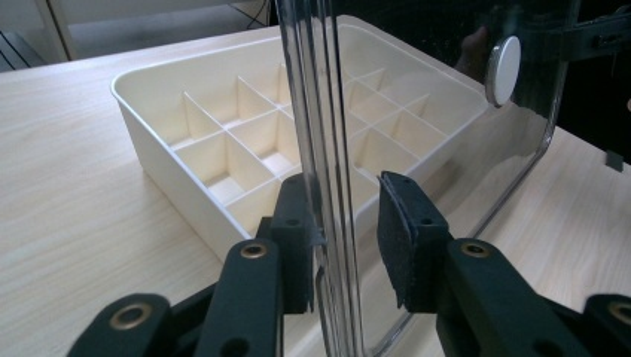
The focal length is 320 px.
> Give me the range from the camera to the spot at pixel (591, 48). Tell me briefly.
I'd estimate 0.249m.
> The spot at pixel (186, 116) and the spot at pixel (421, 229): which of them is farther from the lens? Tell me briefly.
The spot at pixel (186, 116) is more distant.
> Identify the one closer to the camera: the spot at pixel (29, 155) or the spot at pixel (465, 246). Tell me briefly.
The spot at pixel (465, 246) is closest.
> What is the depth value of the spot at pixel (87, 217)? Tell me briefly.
That's 0.237m.
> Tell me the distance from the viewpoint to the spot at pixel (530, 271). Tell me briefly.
Close to 0.283m.
